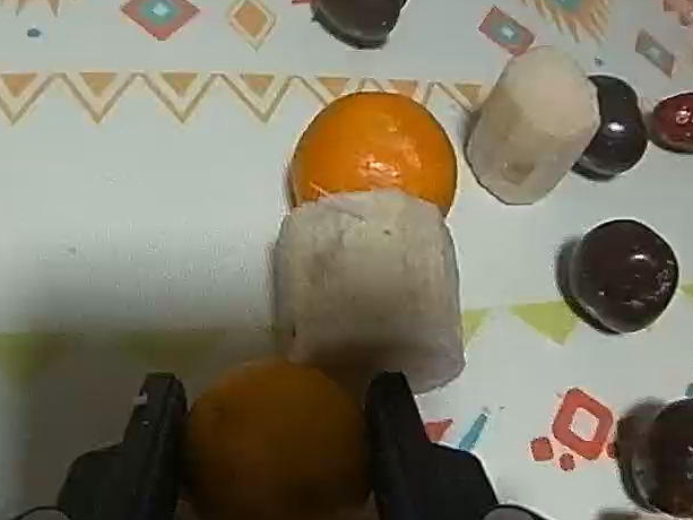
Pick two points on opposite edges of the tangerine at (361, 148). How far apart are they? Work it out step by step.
Physical size ≈ 3.4 cm
Opposite edges: (297, 145), (455, 154)
Size in the image = √((455 − 297)² + (154 − 145)²) = 158 px
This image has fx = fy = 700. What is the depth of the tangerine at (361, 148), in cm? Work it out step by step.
Distance = focal length × physical size ÷ size in the image = 700 × 3.4 ÷ 158 = 15.1 cm
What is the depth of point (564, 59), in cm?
16.4
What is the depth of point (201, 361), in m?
0.140
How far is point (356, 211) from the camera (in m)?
0.126
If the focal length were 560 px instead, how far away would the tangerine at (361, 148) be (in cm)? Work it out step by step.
Distance = focal length × physical size ÷ size in the image = 560 × 3.4 ÷ 158 = 12.1 cm
